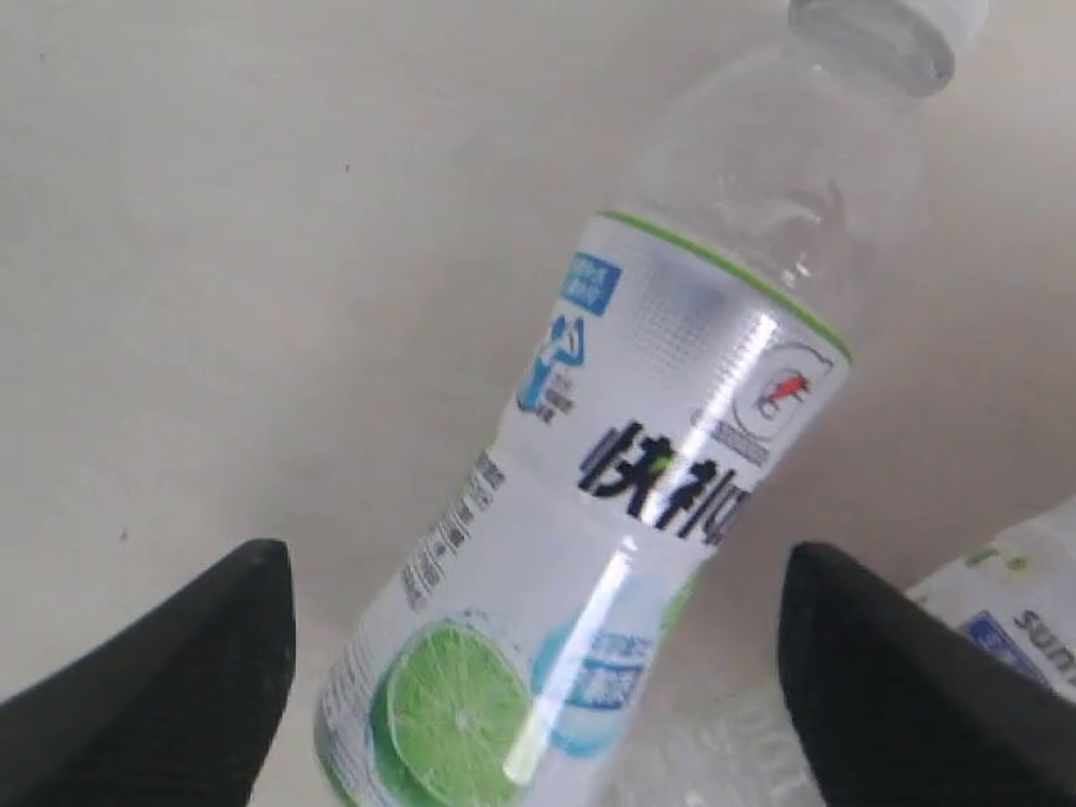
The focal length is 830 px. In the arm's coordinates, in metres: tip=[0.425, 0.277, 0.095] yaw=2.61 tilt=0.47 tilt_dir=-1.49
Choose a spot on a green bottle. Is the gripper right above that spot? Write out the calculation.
Green bottle: at (671, 456)
Going straight down, the gripper lands at: (613, 535)
Offset right in the image: about 0.012 m
Offset up in the image: about 0.017 m
Image right, in the arm's axes = (cos(yaw), sin(yaw)) = (cos(2.61), sin(2.61)) = (-0.862, 0.507)
Image up, in the arm's axes = (-sin(yaw), cos(yaw)) = (-0.507, -0.862)
Move = offset right * image right + offset up * image up = 0.012 * (-0.862, 0.507) + 0.017 * (-0.507, -0.862) = (-0.019, -0.009) m
Goal = tip + move = (0.425, 0.277) + (-0.019, -0.009) = (0.406, 0.268) m
Length of the move = sqrt((-0.019)^2 + (-0.009)^2) = 0.021 m
Lined up (within 0.02 m)? 0.021 >= 0.02, so no
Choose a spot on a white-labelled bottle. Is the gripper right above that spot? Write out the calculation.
White-labelled bottle: at (1028, 607)
Going straight down, the gripper lands at: (613, 535)
Offset right in the image: about 0.081 m
Offset up in the image: about -0.011 m
Image right, in the arm's axes = (cos(yaw), sin(yaw)) = (cos(2.61), sin(2.61)) = (-0.862, 0.507)
Image up, in the arm's axes = (-sin(yaw), cos(yaw)) = (-0.507, -0.862)
Move = offset right * image right + offset up * image up = 0.081 * (-0.862, 0.507) + (-0.011) * (-0.507, -0.862) = (-0.064, 0.051) m
Goal = tip + move = (0.425, 0.277) + (-0.064, 0.051) = (0.361, 0.328) m
Length of the move = sqrt((-0.064)^2 + 0.051^2) = 0.082 m
Lined up (within 0.02 m)? 0.082 >= 0.02, so no
